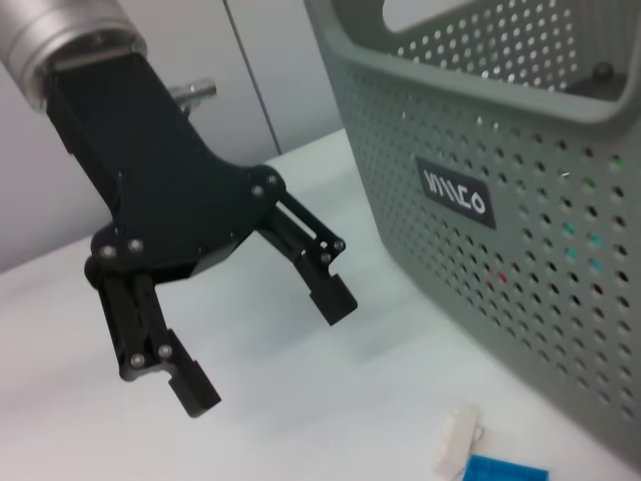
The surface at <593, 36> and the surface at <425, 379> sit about 30.3cm from each other.
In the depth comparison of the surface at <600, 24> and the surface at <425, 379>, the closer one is the surface at <425, 379>.
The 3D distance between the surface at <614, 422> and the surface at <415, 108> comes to 14.4cm.
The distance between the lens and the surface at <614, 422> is 23.1cm.
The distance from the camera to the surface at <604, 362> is 22.0cm.
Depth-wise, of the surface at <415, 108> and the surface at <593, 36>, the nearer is the surface at <415, 108>.
